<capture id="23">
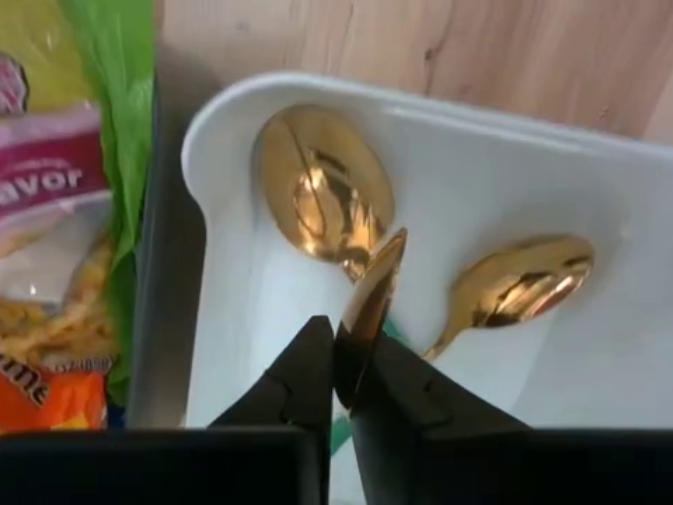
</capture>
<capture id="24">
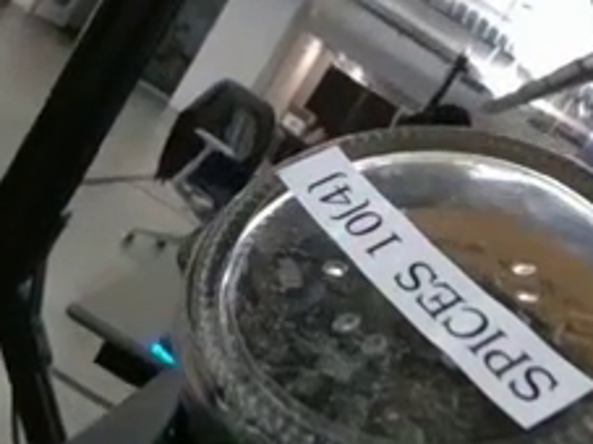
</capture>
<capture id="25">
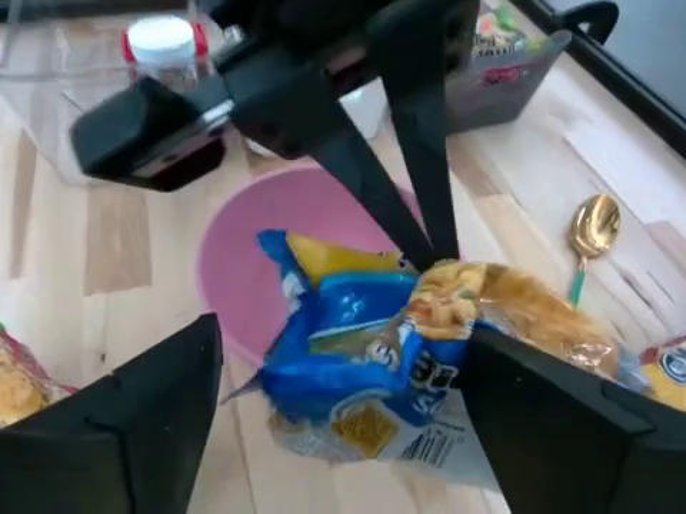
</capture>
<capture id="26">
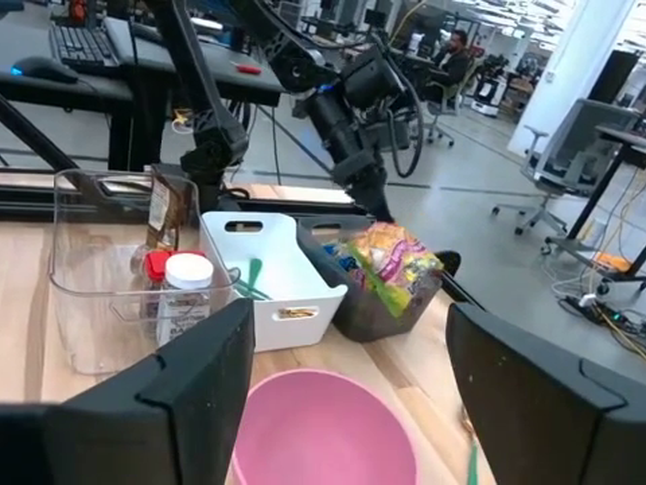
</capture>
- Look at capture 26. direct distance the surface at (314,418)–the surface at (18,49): 118.0 cm.
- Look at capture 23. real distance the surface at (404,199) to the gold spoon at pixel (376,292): 8.8 cm.
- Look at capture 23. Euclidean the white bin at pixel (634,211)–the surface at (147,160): 16.8 cm.
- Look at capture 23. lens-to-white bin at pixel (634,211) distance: 17.3 cm.
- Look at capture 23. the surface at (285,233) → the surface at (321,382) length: 9.7 cm.
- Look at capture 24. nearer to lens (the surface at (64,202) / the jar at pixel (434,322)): The jar at pixel (434,322).
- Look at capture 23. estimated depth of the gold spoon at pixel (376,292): 9.1 cm.
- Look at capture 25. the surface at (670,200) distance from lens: 43.2 cm.
